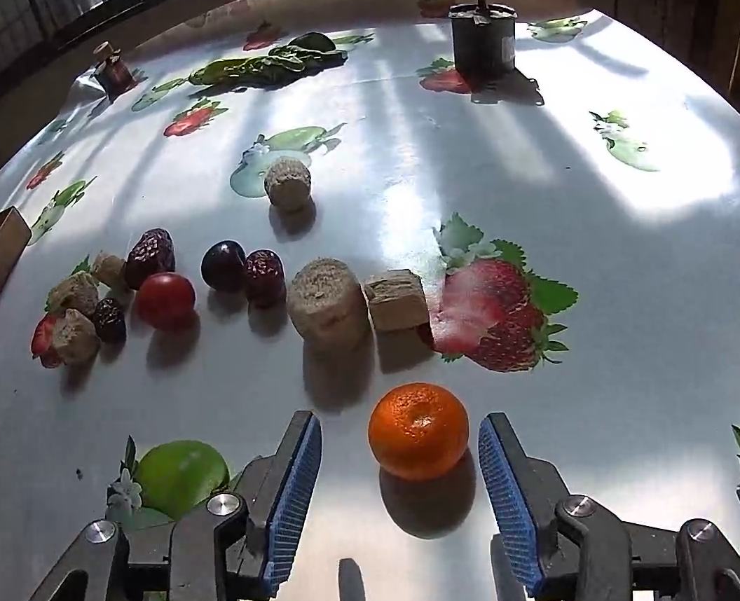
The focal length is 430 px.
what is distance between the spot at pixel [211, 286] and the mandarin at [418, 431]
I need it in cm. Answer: 13.9 cm.
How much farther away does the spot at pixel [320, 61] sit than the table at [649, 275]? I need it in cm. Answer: 23.1 cm.
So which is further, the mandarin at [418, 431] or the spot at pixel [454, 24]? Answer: The spot at pixel [454, 24].
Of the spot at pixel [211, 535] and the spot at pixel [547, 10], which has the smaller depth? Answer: The spot at pixel [211, 535].
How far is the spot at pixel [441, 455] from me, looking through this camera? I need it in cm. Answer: 12.6 cm.
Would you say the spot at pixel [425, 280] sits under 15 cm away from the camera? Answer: No.
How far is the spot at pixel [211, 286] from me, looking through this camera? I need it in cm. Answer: 21.4 cm.
